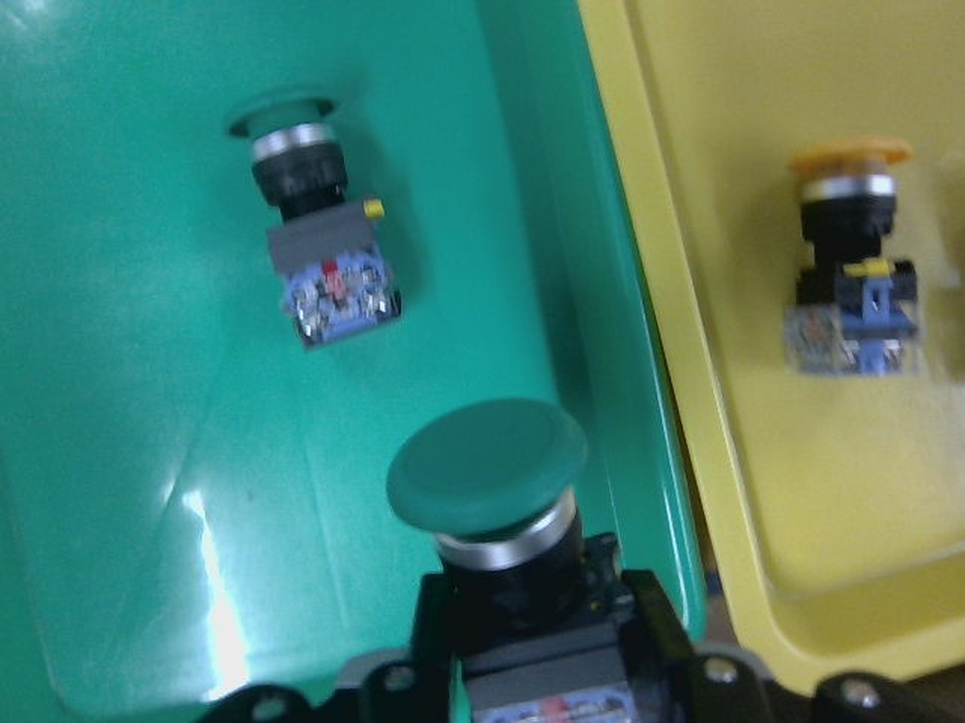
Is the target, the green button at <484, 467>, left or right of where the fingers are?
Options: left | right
left

